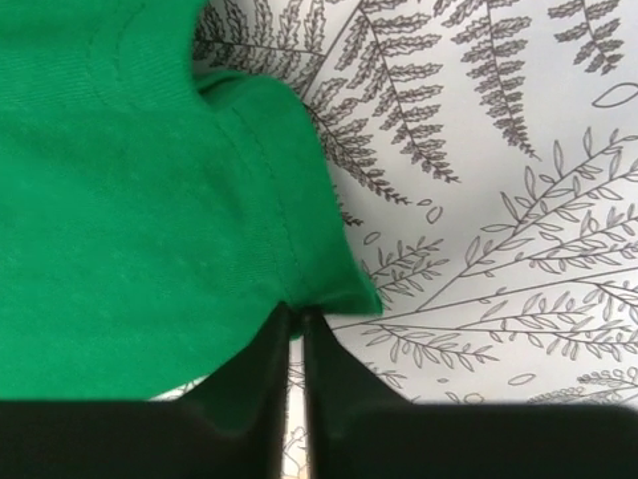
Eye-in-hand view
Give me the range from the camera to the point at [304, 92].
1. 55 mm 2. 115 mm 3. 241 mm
2
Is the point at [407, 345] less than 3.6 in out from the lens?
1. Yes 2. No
2
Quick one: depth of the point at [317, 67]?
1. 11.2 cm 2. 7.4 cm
1
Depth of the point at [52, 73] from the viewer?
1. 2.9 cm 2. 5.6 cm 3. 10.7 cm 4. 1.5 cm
3
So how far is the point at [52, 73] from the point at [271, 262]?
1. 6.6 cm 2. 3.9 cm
1
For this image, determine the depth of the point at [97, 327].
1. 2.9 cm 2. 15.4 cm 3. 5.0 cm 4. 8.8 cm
2
